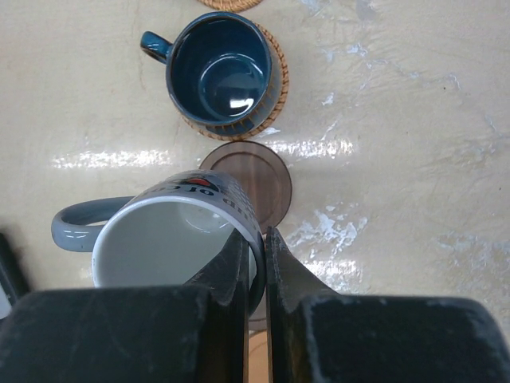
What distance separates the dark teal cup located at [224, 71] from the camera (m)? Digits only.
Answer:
0.273
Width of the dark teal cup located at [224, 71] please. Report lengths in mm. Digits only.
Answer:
77
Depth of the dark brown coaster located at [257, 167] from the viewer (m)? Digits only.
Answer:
0.286
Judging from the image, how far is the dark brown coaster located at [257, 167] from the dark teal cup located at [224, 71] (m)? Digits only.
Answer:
0.089
